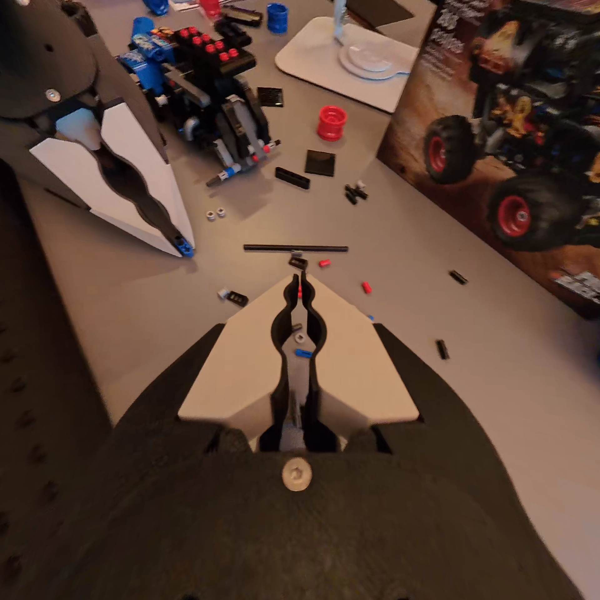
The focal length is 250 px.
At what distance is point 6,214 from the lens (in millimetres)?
203

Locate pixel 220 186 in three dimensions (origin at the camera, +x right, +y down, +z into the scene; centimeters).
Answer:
(-7.9, -11.4, 25.3)

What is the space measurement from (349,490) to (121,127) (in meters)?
0.23

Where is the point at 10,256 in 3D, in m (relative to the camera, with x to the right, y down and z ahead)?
(-0.215, -0.033, 0.187)

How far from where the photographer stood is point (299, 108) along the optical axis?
30.9cm

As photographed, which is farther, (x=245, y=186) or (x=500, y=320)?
(x=245, y=186)

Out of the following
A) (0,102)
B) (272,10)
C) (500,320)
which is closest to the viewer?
(0,102)

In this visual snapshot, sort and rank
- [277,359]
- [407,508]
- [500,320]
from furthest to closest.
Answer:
[500,320]
[277,359]
[407,508]

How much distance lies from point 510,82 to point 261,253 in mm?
217

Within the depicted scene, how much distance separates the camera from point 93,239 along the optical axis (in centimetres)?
21.7

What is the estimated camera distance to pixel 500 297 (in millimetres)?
231

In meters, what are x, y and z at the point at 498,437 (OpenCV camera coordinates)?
(0.146, 0.101, 0.185)

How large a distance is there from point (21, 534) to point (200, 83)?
313mm

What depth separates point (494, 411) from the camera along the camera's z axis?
19.2 cm

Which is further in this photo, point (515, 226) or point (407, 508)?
point (515, 226)

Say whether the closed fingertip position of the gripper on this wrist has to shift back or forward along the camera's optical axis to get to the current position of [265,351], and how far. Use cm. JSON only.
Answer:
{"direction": "back", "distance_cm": 7.0}

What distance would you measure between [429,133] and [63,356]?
342 millimetres

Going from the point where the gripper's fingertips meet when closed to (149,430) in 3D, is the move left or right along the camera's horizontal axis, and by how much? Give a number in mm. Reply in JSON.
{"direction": "left", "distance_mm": 36}

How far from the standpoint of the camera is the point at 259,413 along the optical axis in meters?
0.07

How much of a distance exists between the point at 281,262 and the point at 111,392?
16.0cm

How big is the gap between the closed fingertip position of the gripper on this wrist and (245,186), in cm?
15.4

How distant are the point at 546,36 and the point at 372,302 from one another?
194mm

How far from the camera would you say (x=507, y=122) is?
186 mm

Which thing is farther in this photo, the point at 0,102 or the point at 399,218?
the point at 399,218

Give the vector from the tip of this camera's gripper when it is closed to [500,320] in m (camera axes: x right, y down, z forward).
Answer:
(0.177, 0.033, 0.070)

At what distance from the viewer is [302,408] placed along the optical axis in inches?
7.12

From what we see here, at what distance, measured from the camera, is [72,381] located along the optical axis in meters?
0.16
